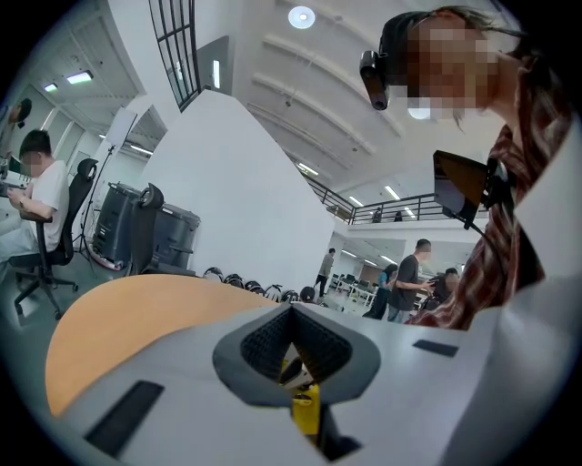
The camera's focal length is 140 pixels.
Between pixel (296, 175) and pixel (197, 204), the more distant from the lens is pixel (296, 175).
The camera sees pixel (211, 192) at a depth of 2.10 metres.
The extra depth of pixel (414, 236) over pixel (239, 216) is 0.66 metres.
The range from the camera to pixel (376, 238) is 4.23 metres.
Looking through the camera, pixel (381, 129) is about 3.80 metres away.
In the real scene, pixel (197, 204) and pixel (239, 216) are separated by 0.74 metres, point to point.
